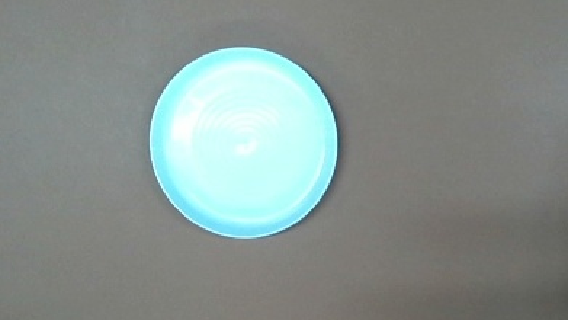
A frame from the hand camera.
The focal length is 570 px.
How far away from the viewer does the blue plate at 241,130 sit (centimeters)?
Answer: Approximately 56.6 cm.
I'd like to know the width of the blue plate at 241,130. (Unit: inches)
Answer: Approximately 7.3 in.
